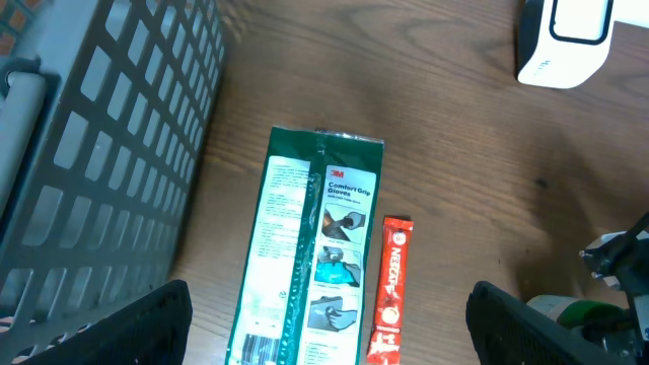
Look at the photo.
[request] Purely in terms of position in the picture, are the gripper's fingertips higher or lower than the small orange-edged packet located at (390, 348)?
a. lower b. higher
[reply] b. higher
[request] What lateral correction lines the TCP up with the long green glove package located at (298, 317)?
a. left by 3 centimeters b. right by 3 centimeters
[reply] a. left by 3 centimeters
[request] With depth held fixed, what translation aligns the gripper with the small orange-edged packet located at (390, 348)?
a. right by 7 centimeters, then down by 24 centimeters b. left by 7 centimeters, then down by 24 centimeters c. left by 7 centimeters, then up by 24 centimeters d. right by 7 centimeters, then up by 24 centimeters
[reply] a. right by 7 centimeters, then down by 24 centimeters
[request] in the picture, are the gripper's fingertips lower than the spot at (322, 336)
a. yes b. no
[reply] b. no
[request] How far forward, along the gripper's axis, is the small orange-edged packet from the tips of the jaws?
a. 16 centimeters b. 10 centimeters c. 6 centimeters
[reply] a. 16 centimeters
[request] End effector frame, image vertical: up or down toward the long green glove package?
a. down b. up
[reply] a. down
